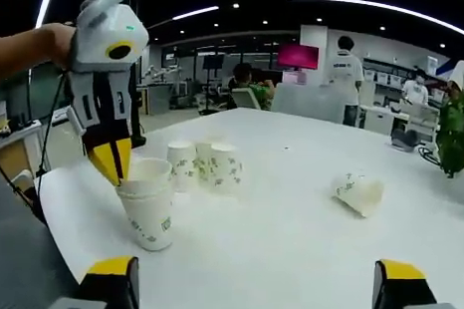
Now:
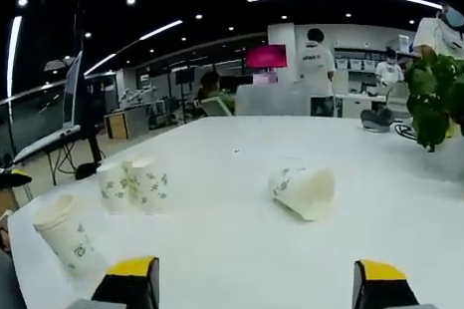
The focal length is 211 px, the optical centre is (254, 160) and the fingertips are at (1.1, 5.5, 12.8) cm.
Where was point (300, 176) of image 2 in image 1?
[362, 181]
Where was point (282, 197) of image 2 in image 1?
[343, 196]
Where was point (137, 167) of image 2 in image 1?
[218, 151]
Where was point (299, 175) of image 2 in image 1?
[361, 180]
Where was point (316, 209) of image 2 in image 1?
[370, 209]
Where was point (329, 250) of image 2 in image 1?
[371, 246]
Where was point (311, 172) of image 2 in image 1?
[370, 180]
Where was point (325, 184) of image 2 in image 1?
[378, 191]
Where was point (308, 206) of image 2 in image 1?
[365, 206]
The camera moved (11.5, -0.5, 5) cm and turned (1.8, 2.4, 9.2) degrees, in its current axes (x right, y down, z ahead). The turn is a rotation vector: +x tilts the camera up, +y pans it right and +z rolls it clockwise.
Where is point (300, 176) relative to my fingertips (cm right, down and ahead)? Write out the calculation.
In image 1: (362, 181)
Lens distortion: too large to triangulate
Depth ≈ 28.7 cm
Right of the camera ≈ 6.4 cm
Down from the camera ≈ 2.1 cm
From the fingertips = (right, down, depth) - fingertips = (6.4, 2.1, 28.7) - (1.1, 5.5, 12.8) = (5.3, -3.4, 15.9) cm
Between the fingers? no
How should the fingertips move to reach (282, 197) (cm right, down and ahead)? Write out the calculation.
In image 1: (343, 196)
Lens distortion: too large to triangulate
Depth ≈ 30.1 cm
Right of the camera = (x - centre x) · depth / focal length = (282 - 254) · 30.1 / 211 = 4.0 cm
Down from the camera = (y - centre y) · depth / focal length = (197 - 160) · 30.1 / 211 = 5.3 cm
From the fingertips = (right, down, depth) - fingertips = (4.0, 5.3, 30.1) - (1.1, 5.5, 12.8) = (2.9, -0.2, 17.3) cm
Between the fingers? no
